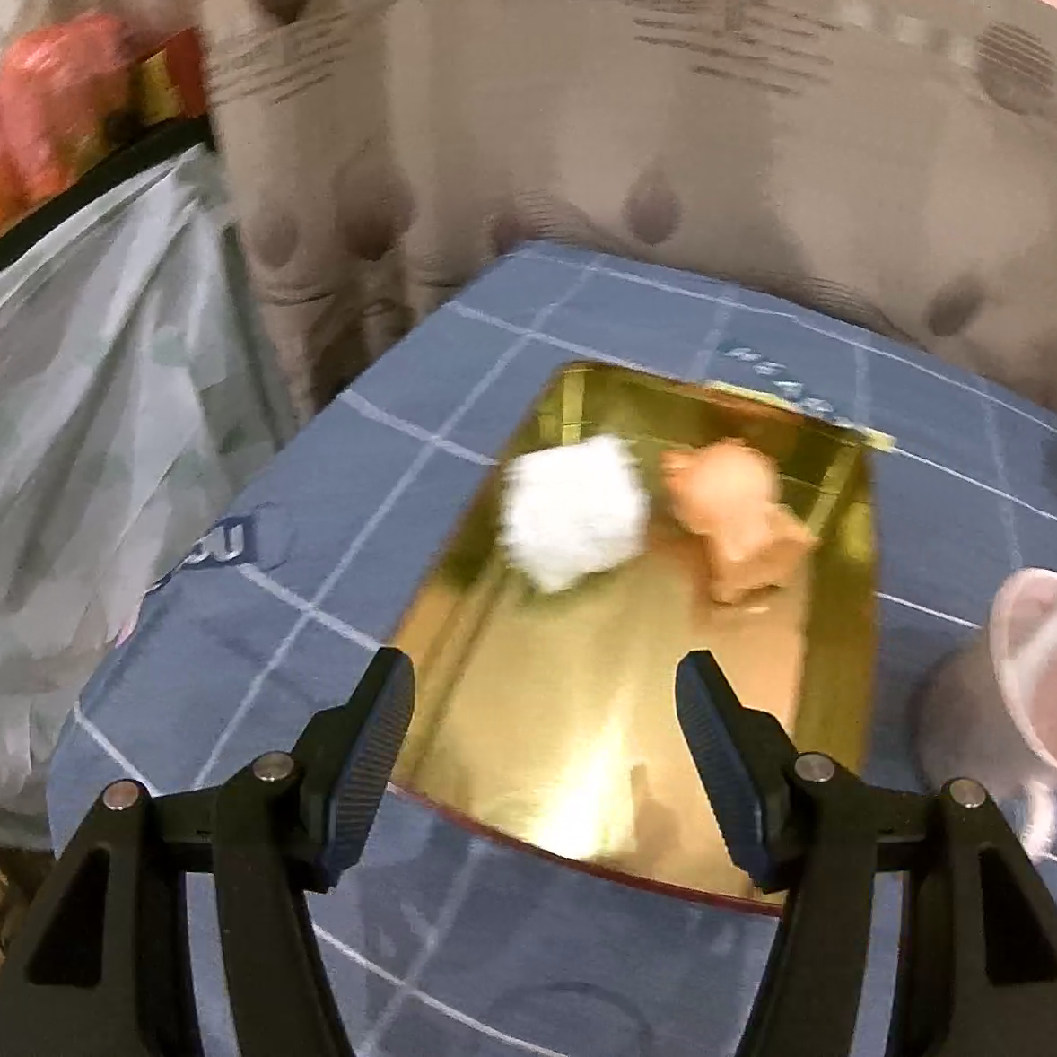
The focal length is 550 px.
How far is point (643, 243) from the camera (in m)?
0.468
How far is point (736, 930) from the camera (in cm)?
15.5
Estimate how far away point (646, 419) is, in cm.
31.1
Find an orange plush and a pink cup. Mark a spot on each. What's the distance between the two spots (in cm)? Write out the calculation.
Orange plush: pixel (720, 487), depth ≈ 25.0 cm
Pink cup: pixel (989, 727), depth ≈ 14.4 cm
Difference in the image plane ≈ 12.5 cm
Depth difference = 25.0 - 14.4 = 10.6 cm
Distance = √(difference in the image plane² + depth difference²) = √(12.5² + 10.6²) = 16.4 cm
